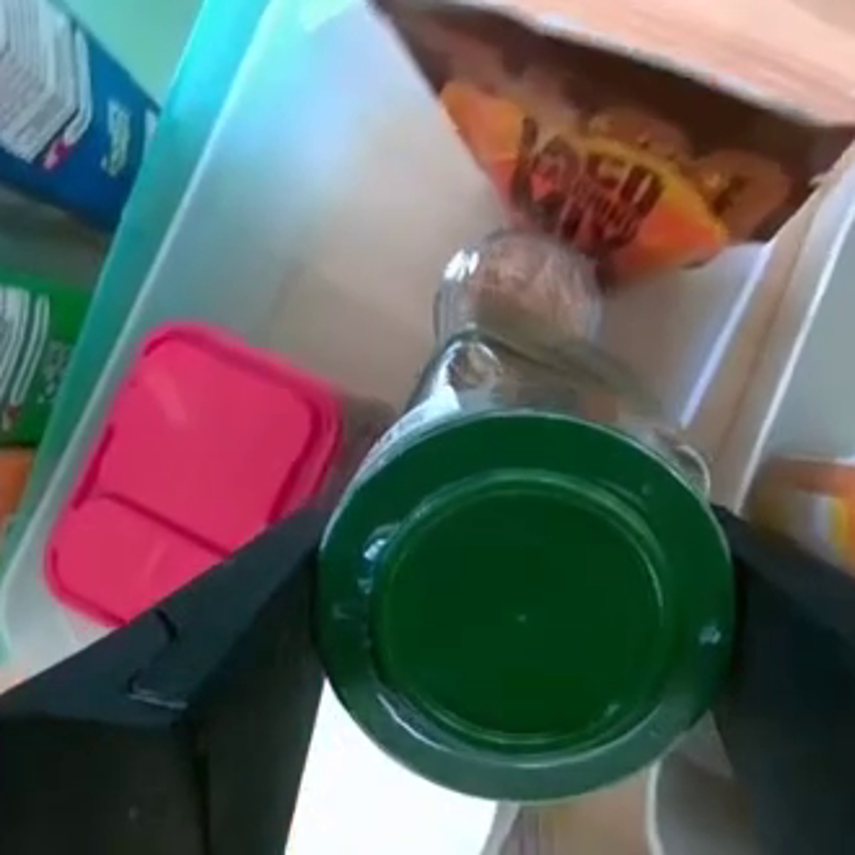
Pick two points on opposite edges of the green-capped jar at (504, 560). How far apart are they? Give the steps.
True size: about 4.4 cm
Edges: (364, 467), (711, 698)
Size in pixels = sqrt((711 - 364)^2 + (698 - 467)^2) = 417 px
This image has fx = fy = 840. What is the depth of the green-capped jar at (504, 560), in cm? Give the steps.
Distance = focal length * true size / size in pixels = 840 * 4.4 / 417 = 8.9 cm
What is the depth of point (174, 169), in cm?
19.9
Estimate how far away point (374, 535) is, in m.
0.09
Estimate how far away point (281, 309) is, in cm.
25.7
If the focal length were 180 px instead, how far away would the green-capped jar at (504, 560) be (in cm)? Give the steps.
Distance = focal length * true size / size in pixels = 180 * 4.4 / 417 = 1.9 cm
